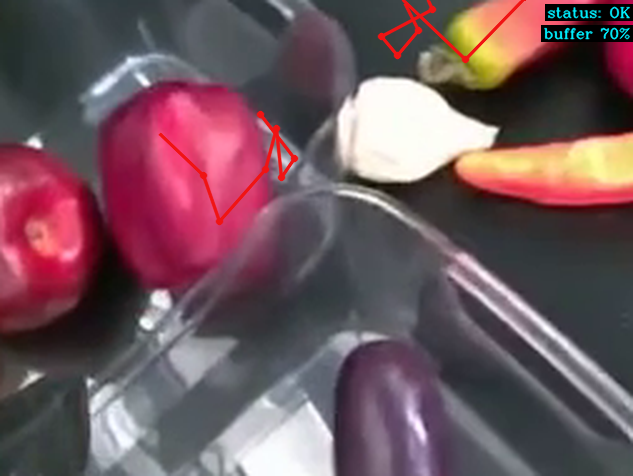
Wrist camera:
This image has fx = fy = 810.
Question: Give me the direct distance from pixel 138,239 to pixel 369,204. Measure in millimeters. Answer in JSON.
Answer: {"value_mm": 102}

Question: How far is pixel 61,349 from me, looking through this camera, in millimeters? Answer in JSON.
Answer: {"value_mm": 351}

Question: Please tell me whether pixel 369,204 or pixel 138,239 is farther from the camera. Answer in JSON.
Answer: {"value": "pixel 138,239"}

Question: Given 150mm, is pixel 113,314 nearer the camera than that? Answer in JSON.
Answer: {"value": false}

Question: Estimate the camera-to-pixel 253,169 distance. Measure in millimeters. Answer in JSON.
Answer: {"value_mm": 315}

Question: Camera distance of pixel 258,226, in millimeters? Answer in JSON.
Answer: {"value_mm": 268}

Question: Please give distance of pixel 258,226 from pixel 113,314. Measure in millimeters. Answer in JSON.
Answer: {"value_mm": 116}

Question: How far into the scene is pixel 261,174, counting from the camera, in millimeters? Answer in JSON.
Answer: {"value_mm": 319}

